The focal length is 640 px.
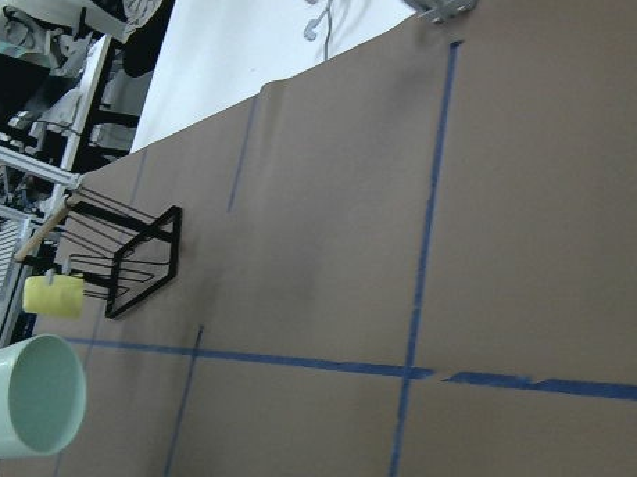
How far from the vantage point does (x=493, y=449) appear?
1.557 ft

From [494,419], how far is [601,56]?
11.86 inches

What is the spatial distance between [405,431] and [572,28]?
0.374m

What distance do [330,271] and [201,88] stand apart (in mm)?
835

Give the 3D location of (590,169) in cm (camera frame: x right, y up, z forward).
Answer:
(20.8, 5.3, 48.7)

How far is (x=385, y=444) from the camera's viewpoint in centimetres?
55.9

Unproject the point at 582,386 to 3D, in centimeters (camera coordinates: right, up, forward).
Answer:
(18.3, -10.2, 43.7)

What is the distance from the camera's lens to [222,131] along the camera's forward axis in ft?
3.406

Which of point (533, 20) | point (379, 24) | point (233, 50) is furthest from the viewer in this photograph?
point (233, 50)

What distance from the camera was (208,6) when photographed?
153.9 cm

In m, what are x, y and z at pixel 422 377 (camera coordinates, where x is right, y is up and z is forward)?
(0.090, -0.121, 0.550)

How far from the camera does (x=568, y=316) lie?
461 mm

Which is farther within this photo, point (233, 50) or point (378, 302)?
point (233, 50)

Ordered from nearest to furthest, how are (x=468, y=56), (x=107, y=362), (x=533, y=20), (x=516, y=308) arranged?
(x=516, y=308)
(x=533, y=20)
(x=468, y=56)
(x=107, y=362)

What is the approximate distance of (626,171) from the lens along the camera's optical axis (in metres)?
0.462

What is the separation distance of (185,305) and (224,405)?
8.40 inches

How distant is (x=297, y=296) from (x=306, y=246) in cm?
6.1

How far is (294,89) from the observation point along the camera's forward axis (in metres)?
0.894

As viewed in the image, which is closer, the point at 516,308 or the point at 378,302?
the point at 516,308

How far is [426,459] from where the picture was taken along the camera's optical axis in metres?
0.519

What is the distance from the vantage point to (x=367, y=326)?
0.626 meters

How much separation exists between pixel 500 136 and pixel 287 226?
0.311 meters

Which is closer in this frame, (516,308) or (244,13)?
(516,308)
